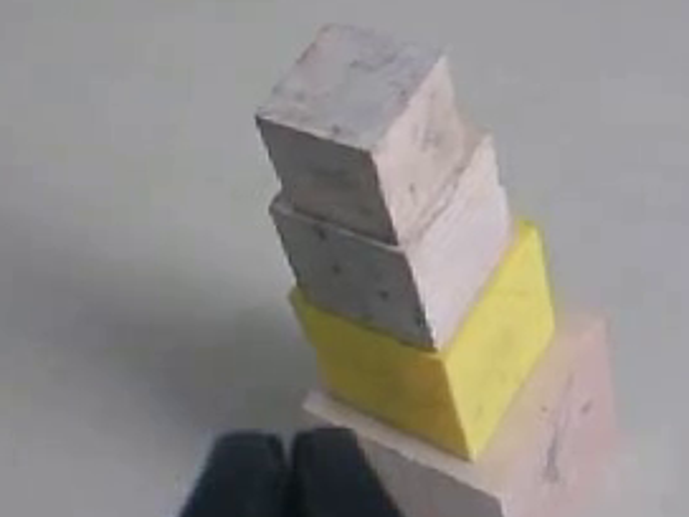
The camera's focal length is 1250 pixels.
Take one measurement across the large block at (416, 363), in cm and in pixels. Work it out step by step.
Physical size ≈ 8.0 cm
Endpoints: (329, 390), (552, 322)
Apparent size = √((552 − 329)² + (390 − 322)²) = 233 px
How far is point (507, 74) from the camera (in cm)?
64.0
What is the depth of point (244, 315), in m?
0.586
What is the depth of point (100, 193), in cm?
67.1
